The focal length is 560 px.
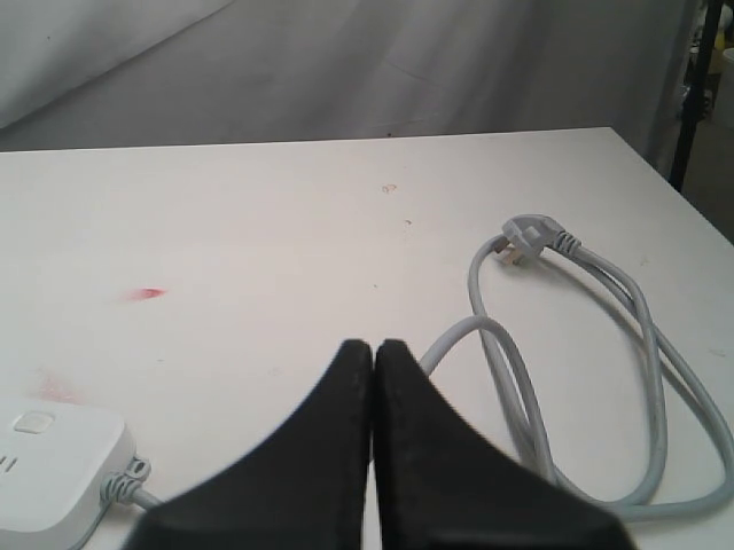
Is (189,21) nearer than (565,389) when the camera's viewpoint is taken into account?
No

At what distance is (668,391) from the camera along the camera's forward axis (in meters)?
0.351

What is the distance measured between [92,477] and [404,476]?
0.857ft

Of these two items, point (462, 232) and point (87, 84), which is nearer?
point (462, 232)

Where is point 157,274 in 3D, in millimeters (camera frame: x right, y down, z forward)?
(-169, 18, 463)

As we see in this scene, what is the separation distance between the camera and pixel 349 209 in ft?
1.794

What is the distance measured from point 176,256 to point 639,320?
14.30 inches

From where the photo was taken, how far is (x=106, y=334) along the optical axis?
0.403 m

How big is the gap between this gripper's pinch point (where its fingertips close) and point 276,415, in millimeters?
236

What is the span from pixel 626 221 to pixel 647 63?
21.53 inches

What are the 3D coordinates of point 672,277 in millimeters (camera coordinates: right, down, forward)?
(239, 20, 443)

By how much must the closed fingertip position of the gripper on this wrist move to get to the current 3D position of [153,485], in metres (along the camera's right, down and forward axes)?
(-0.114, 0.090, 0.183)

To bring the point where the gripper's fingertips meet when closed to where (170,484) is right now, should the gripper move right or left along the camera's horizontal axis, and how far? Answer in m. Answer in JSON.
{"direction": "left", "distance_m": 0.105}

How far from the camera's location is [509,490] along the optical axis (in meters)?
0.063

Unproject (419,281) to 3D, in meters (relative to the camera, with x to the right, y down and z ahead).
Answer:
(0.043, 0.023, 0.447)

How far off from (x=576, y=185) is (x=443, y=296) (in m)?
0.234

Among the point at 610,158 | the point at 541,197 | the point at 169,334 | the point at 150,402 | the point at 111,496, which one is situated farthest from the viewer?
the point at 610,158

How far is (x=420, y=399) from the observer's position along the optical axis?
0.090m

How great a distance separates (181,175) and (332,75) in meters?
0.391

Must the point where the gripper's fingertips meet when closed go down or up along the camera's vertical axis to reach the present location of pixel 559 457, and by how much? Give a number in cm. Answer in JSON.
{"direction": "down", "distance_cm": 7.9}

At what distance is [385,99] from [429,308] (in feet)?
1.968

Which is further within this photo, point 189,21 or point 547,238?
point 189,21

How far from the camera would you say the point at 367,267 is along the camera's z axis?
0.465 metres

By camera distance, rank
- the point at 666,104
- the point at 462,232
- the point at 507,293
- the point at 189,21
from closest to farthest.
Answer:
the point at 507,293
the point at 462,232
the point at 189,21
the point at 666,104

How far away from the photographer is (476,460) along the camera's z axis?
0.234 ft

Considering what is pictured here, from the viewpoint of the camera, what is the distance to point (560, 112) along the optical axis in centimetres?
96.6

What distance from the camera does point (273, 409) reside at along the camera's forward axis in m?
0.344
